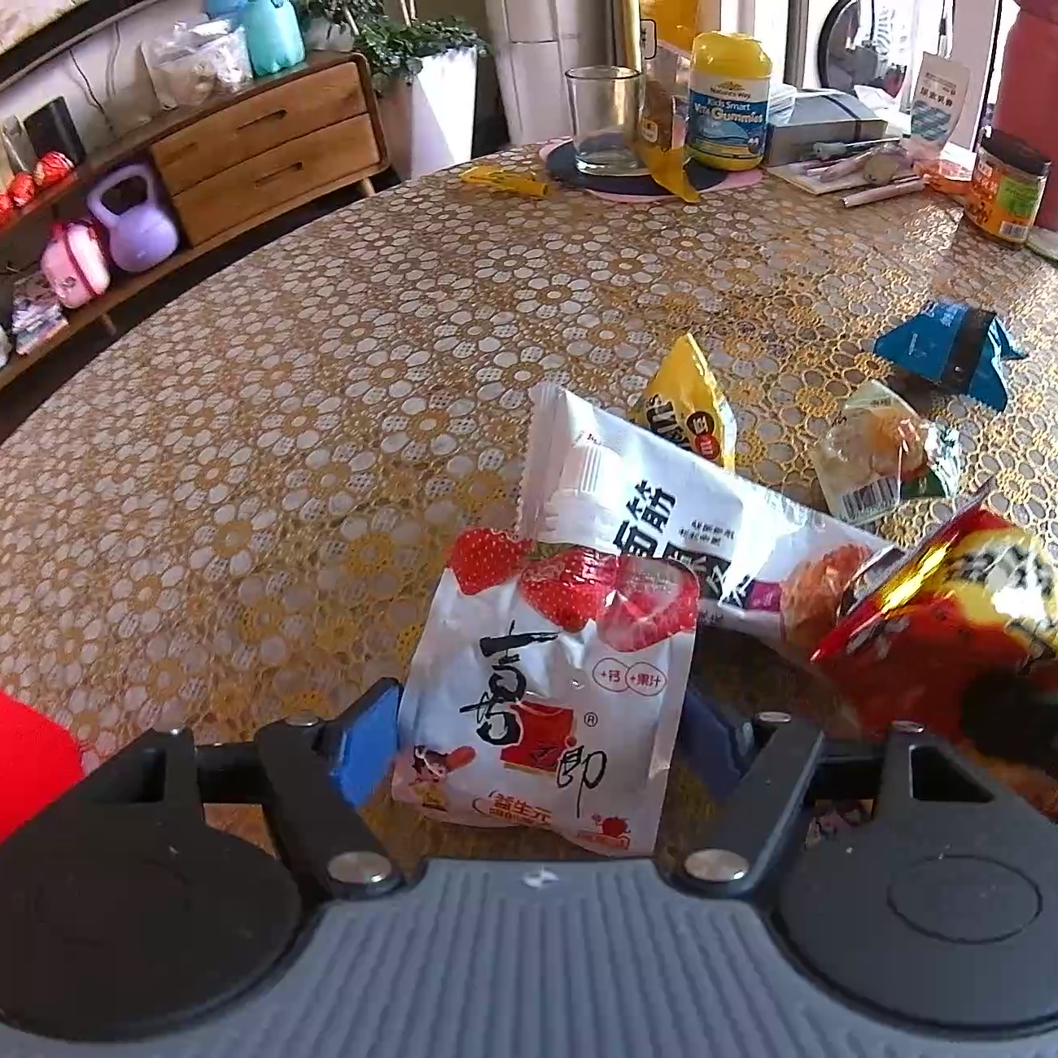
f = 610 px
Q1. Tell me how far into the scene the white strawberry drink pouch located at column 552, row 670 sits, measured from the camera.
A1. It's roughly 134 millimetres from the lens.

Q2. In terms of distance to the camera, which is greater: the box located at column 828, row 115 or the wooden sideboard located at column 249, row 155?
A2. The wooden sideboard lies farther out.

Q3. Does a 80 millimetres opening suffice to grasp the white strawberry drink pouch located at column 552, row 670 across its width? (yes/no)
A3. yes

